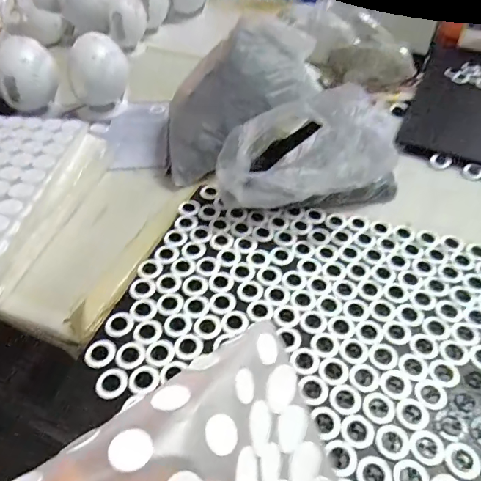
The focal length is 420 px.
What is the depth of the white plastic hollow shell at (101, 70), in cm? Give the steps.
Endpoints: (94, 31), (94, 108)
Physical size ≈ 13.4 cm
Apparent size = 108 - 31 = 77 px
Distance = focal length · physical size / apparent size = 420 · 13.4 / 77 = 73.1 cm
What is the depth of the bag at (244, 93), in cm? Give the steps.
Endpoints: (168, 150), (315, 41)
Physical size ≈ 26.9 cm
Apparent size = √((315 - 168)² + (150 - 41)²) = 183 px
Distance = focal length · physical size / apparent size = 420 · 26.9 / 183 = 61.7 cm
